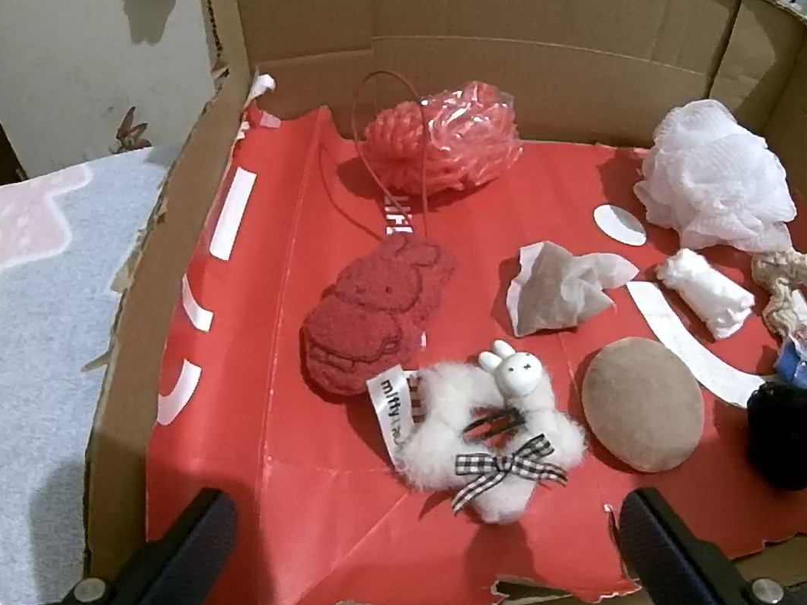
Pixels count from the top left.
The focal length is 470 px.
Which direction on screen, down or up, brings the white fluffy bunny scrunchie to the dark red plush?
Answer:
Up
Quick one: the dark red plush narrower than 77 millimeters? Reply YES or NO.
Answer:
YES
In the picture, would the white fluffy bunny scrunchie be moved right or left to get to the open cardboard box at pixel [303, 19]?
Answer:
Left
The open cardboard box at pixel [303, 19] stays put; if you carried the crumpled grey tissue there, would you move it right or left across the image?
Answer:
Left
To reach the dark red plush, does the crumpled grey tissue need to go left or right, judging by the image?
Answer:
Left
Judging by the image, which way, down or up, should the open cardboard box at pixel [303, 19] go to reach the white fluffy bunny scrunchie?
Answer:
Down
